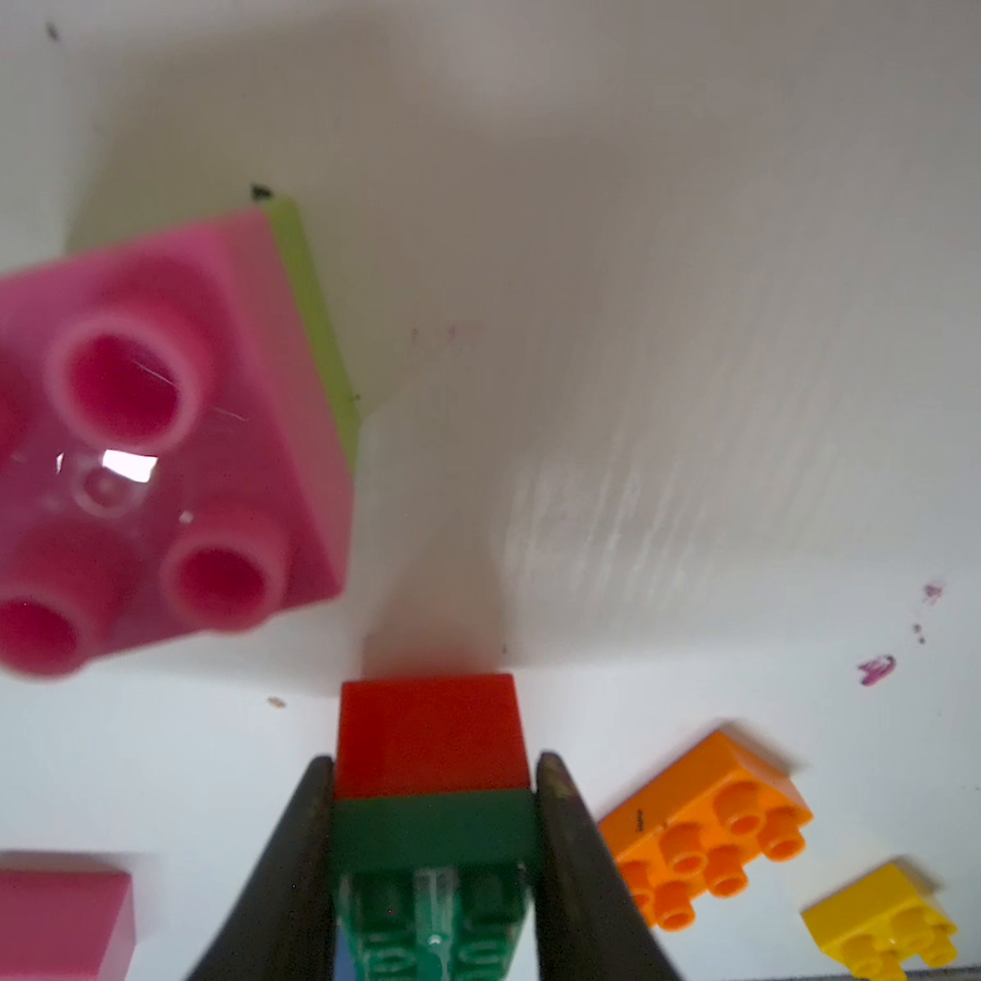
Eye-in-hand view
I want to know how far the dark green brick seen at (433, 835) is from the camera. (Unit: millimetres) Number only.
80
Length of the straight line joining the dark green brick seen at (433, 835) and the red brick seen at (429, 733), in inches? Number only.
0.6
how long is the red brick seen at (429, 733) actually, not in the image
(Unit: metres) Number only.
0.030
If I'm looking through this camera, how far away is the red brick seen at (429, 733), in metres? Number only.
0.091
